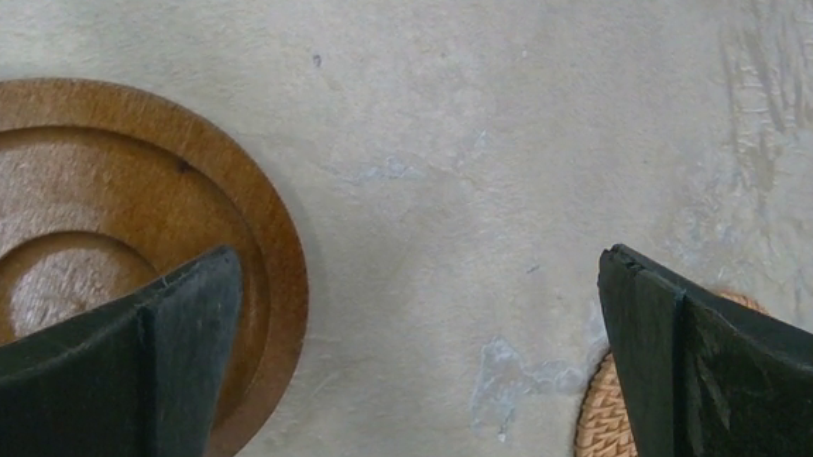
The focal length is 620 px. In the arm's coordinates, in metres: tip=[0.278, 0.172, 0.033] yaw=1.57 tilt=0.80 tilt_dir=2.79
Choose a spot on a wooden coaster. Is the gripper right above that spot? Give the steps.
Wooden coaster: at (37, 191)
Where the gripper would land: (386, 233)
Offset right in the picture ≈ -0.084 m
Offset up in the picture ≈ 0.017 m
Picture right, in the arm's axes = (cos(yaw), sin(yaw)) = (cos(1.57), sin(1.57)) = (0.001, 1.000)
Picture up, in the arm's axes = (-sin(yaw), cos(yaw)) = (-1.000, 0.001)
Move = offset right × picture right + offset up × picture up = -0.084 × (0.001, 1.000) + 0.017 × (-1.000, 0.001) = (-0.017, -0.084) m
Target = tip + move = (0.278, 0.172) + (-0.017, -0.084) = (0.261, 0.088) m
Distance to move = √((-0.017)² + (-0.084)²) = 0.086 m
Lined up (within 0.02 m)? 0.086 ≥ 0.02, so no
